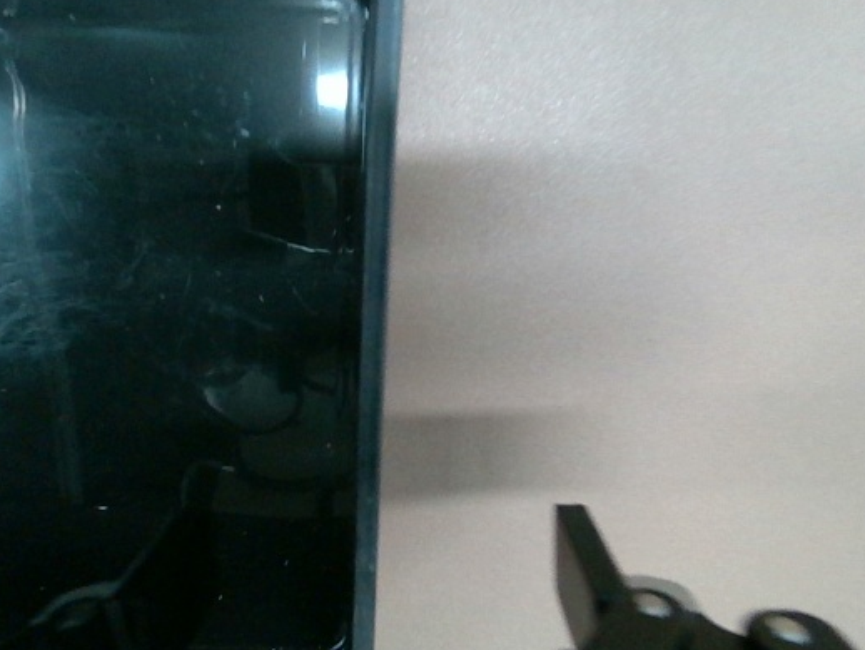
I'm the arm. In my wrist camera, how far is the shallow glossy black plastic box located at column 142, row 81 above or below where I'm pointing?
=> up by 115 millimetres
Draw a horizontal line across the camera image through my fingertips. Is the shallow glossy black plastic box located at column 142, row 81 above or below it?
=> above
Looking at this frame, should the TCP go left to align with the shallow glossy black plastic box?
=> yes
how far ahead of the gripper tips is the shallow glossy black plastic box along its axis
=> 29 millimetres
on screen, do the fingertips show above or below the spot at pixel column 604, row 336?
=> below
